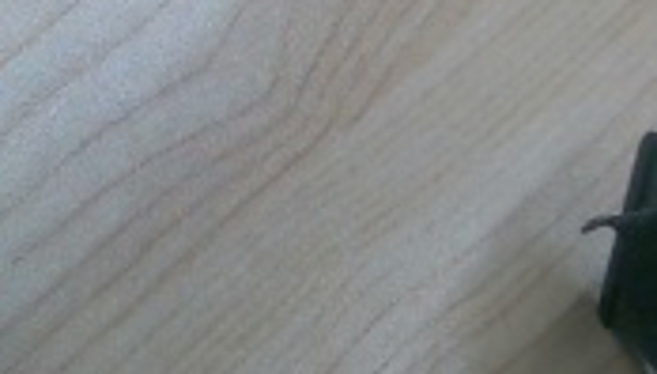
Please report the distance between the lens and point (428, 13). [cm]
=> 11.8 cm
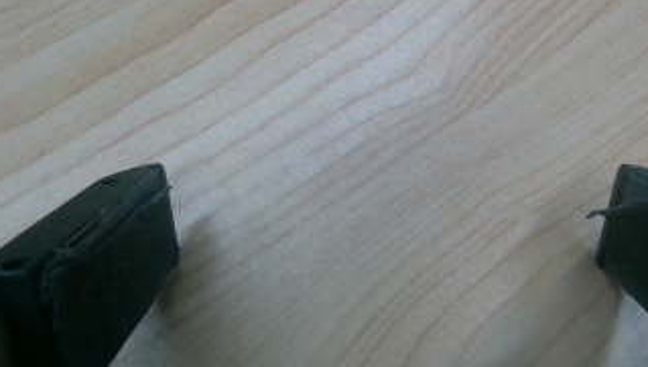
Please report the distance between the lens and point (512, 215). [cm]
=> 9.7 cm
